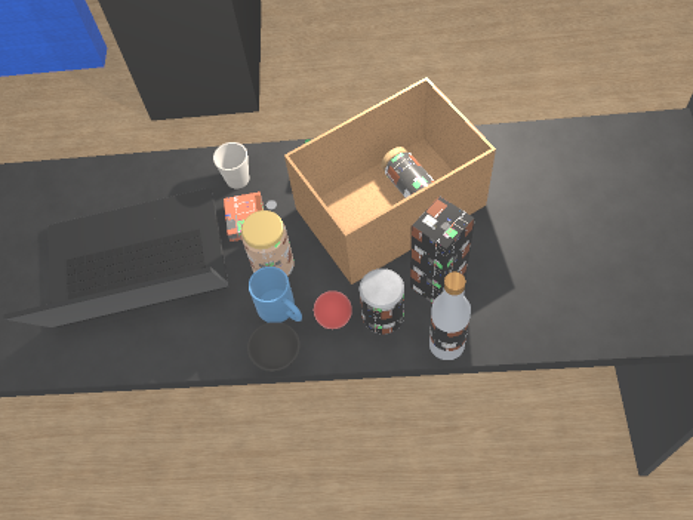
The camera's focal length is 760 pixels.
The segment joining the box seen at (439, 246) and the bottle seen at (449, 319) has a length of 0.11m.
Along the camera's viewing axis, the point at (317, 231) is 1.41m out.
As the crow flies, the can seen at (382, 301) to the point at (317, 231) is 0.23m.
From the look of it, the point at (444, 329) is 1.20m from the camera.
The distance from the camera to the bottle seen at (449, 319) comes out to 1.17m.
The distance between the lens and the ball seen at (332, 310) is 1.29m.
